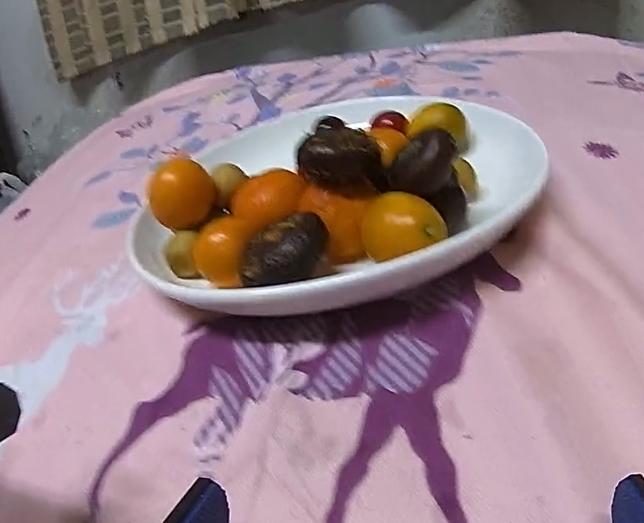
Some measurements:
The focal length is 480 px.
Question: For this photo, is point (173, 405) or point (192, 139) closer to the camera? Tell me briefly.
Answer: The closer one is point (173, 405).

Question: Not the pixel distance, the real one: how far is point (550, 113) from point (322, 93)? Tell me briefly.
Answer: They're about 24.6 cm apart.

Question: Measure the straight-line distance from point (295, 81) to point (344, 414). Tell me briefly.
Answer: 50.1 cm or so.

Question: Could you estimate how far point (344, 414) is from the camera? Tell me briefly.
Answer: I'd say 17.7 cm.

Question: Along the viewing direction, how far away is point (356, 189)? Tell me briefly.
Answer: It's about 23.6 cm away.

